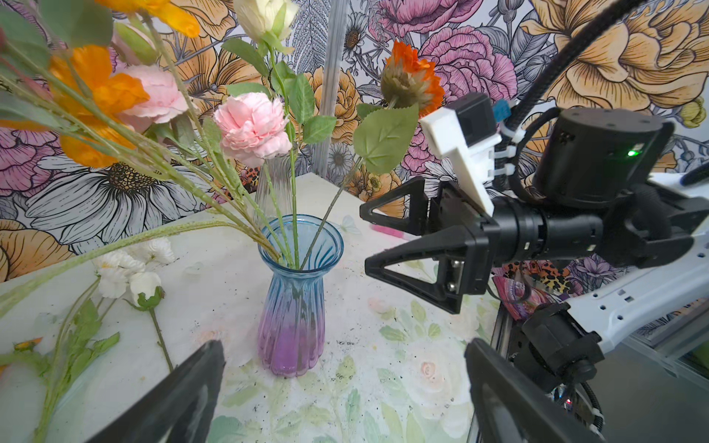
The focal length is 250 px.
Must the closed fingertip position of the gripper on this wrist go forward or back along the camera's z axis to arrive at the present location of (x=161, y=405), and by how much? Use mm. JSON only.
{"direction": "back", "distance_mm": 28}

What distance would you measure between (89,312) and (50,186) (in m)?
0.238

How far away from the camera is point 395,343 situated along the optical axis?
45.7 cm

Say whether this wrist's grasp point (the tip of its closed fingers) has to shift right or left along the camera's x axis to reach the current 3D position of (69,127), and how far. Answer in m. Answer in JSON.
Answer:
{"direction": "left", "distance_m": 0.153}

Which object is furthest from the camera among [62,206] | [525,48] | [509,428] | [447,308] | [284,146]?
[525,48]

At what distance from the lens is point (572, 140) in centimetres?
18.4

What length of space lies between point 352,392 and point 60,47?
44.9 centimetres

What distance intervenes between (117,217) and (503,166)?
2.310 feet

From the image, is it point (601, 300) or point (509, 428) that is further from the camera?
point (601, 300)

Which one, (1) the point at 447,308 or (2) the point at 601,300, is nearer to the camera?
(1) the point at 447,308

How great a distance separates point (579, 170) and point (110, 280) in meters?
0.569

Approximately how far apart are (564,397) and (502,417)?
0.514 meters

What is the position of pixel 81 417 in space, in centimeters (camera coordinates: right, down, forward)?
(-32.4, 23.6, 30.5)

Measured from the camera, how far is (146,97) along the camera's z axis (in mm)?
163

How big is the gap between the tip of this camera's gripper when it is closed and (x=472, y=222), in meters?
0.145

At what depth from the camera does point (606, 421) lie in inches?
16.18

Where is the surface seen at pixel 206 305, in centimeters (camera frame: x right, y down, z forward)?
(-25.2, 15.7, 45.0)

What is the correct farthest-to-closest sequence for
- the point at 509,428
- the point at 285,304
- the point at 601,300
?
the point at 601,300
the point at 285,304
the point at 509,428

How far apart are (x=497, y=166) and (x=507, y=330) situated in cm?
46.3

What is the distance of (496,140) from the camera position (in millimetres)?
192

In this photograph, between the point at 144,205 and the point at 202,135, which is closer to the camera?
the point at 202,135

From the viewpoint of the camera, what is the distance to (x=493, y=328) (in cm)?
52.0

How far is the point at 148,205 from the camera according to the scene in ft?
1.875

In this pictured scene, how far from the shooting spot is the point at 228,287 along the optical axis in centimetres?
48.8

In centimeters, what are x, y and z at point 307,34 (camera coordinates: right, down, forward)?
(-10.8, -48.1, 71.8)

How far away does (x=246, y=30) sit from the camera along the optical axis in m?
0.303

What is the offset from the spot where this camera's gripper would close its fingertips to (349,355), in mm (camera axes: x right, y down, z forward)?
(8, 176, 330)
